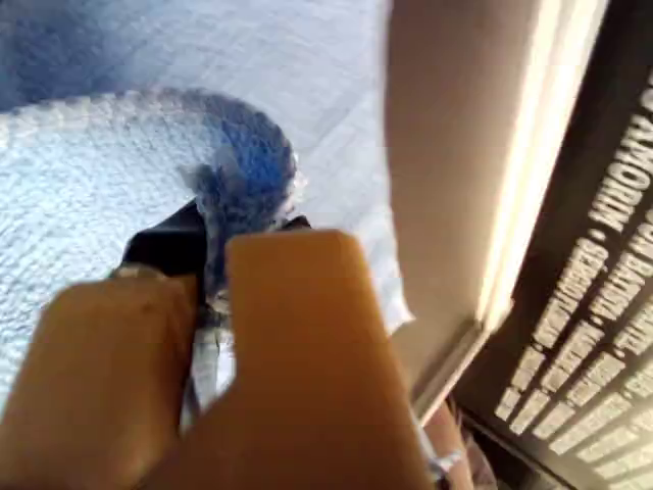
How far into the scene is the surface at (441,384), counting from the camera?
About 27.1 inches
